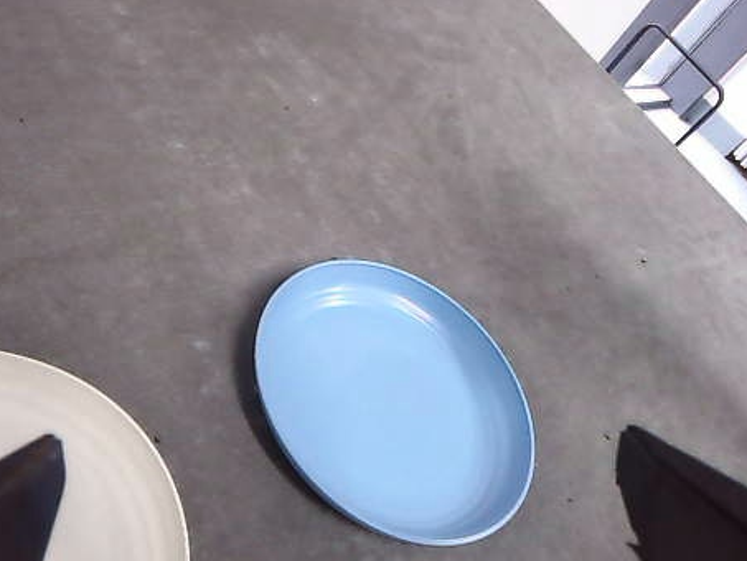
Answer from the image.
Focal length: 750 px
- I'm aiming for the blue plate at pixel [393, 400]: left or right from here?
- right
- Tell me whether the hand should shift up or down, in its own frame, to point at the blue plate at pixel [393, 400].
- down
